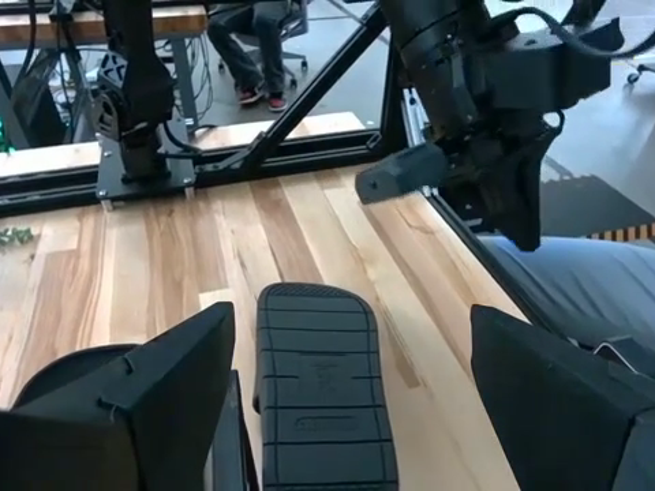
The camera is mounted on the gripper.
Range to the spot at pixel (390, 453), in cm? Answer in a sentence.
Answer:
The distance from the camera to the spot at pixel (390, 453) is 31.1 centimetres.
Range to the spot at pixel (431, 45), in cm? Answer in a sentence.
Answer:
The distance from the camera to the spot at pixel (431, 45) is 31.3 centimetres.
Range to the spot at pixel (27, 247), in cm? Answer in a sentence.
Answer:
The distance from the camera to the spot at pixel (27, 247) is 51.7 centimetres.
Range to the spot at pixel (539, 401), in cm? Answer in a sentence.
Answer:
The distance from the camera to the spot at pixel (539, 401) is 7.8 centimetres.
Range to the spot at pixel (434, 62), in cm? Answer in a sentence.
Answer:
The distance from the camera to the spot at pixel (434, 62) is 31.4 centimetres.
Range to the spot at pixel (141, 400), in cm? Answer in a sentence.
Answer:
The distance from the camera to the spot at pixel (141, 400) is 6.1 centimetres.
